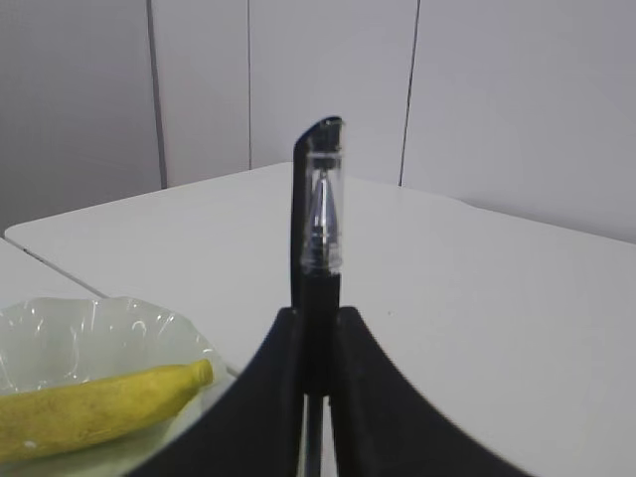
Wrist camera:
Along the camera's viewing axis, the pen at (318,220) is four inches out.
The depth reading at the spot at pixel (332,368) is four inches.
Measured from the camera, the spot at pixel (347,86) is thirty-seven inches away.
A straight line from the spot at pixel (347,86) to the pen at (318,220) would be thirty-five inches long.
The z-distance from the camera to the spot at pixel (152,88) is fifty-four inches.
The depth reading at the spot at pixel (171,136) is fifty-five inches.
